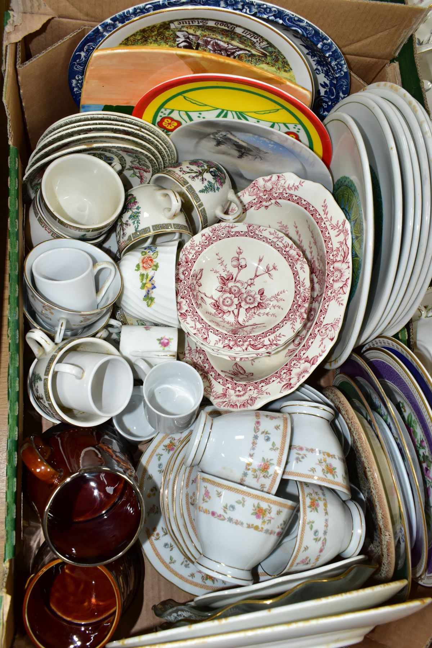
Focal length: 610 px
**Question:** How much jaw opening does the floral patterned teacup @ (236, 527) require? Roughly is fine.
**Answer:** Around 3 in

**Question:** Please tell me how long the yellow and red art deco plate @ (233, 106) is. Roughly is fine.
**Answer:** Around 7 in

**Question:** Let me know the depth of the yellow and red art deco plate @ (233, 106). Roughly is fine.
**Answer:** Around 23 in

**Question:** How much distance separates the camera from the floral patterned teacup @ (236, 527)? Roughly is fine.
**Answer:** Around 19 in

